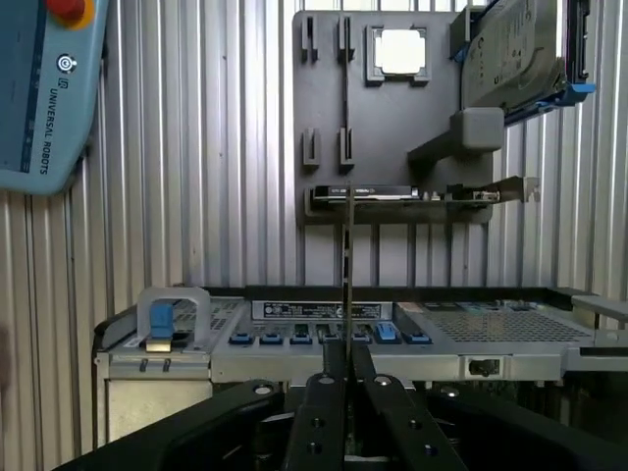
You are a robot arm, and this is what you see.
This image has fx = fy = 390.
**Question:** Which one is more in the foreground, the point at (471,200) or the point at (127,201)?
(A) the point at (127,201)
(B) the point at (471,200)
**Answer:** (B) the point at (471,200)

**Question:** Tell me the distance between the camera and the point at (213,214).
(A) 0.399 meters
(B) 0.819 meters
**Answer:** (A) 0.399 meters

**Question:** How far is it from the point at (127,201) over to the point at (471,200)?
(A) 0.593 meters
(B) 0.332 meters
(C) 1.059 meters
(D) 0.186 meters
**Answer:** (B) 0.332 meters

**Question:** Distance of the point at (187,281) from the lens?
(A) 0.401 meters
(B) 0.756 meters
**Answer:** (A) 0.401 meters

